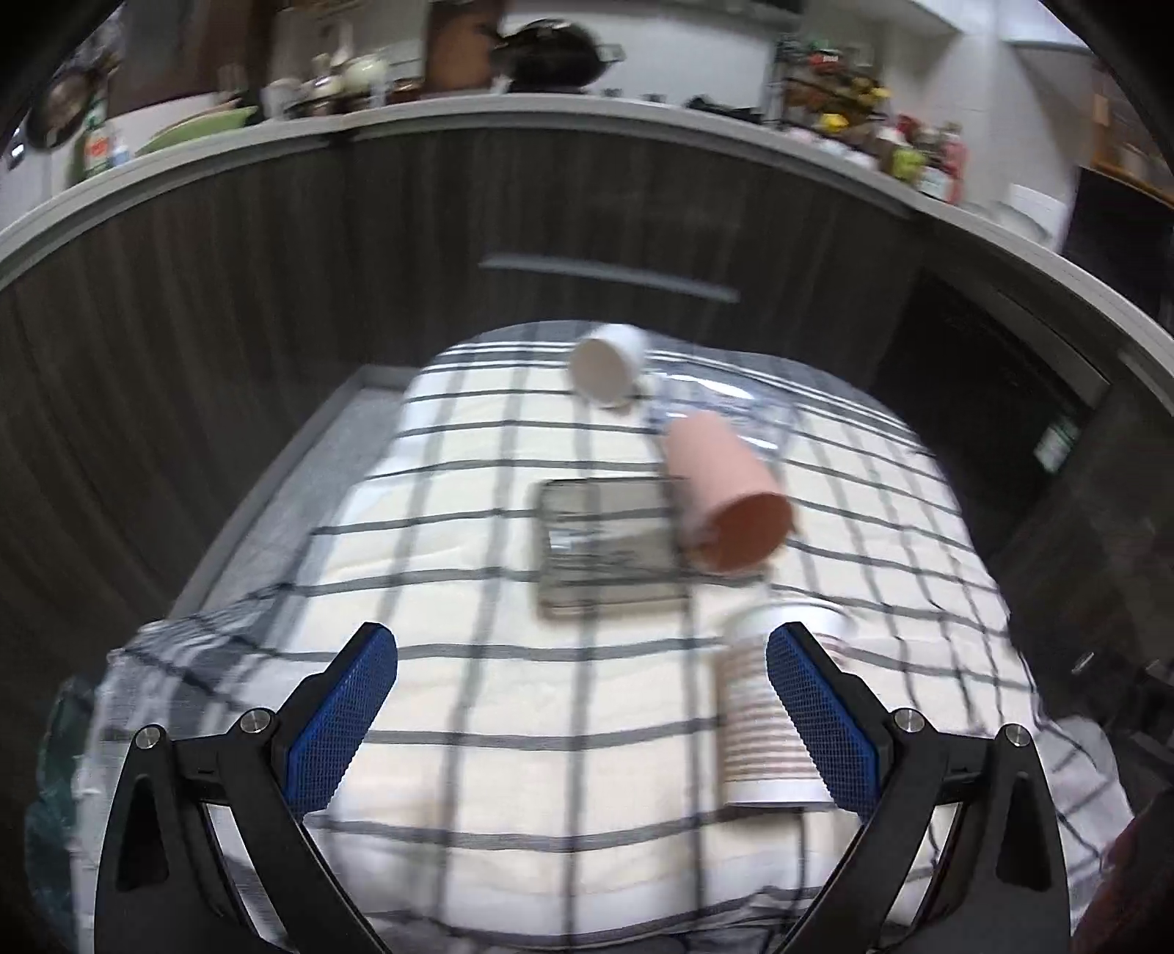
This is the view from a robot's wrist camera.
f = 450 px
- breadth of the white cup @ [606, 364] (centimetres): 7.1
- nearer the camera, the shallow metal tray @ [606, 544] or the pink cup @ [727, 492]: pink cup
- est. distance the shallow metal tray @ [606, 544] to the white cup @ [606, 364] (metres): 0.175
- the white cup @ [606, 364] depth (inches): 15.2
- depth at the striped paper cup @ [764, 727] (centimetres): 18.1
